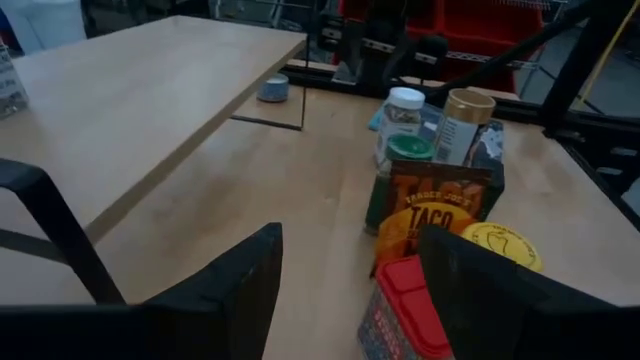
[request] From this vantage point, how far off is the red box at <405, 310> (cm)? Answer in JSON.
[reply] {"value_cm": 19.2}
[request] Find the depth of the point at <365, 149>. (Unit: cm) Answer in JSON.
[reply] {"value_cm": 50.1}
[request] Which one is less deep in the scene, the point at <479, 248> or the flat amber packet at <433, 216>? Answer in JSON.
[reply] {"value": "point at <479, 248>"}
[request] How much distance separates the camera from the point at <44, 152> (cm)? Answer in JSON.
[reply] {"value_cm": 17.3}
